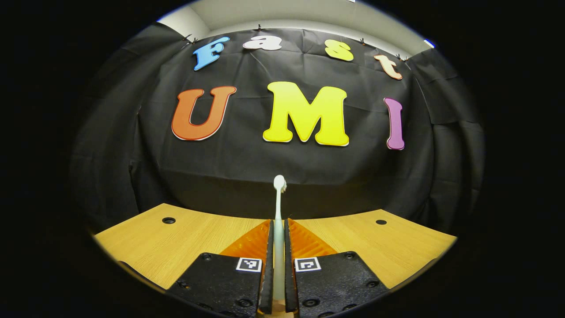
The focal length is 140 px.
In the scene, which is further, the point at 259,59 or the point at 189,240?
the point at 259,59

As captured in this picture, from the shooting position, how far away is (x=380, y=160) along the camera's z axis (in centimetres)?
51.4

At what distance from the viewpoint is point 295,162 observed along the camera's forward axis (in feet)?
1.600

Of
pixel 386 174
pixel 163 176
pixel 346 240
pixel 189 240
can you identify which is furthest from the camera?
pixel 386 174

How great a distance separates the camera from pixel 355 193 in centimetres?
50.7

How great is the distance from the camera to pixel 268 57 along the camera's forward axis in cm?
51.8

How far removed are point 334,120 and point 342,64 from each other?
0.442 metres

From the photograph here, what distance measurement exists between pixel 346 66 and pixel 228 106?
2.205ft

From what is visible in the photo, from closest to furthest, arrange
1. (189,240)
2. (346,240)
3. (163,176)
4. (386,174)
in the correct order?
1. (189,240)
2. (346,240)
3. (163,176)
4. (386,174)

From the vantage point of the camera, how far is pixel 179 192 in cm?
43.6

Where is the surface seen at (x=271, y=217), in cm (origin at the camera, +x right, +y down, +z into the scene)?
(-3.4, 22.6, 48.0)

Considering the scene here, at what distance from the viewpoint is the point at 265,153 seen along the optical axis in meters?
0.487

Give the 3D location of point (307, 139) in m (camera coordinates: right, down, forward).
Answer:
(0.097, -0.097, 0.506)

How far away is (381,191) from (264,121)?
0.631 m

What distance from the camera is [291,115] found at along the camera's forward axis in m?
0.508

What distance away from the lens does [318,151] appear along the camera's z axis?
49.9 cm

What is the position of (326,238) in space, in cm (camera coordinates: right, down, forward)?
(13.7, 25.7, 35.0)

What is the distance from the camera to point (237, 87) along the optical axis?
1.629ft

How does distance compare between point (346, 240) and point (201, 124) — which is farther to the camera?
point (201, 124)

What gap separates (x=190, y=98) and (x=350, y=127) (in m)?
0.692

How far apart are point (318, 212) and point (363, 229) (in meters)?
0.190

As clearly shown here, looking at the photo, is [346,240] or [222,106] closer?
[346,240]

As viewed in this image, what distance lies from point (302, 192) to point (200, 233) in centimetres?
37.1
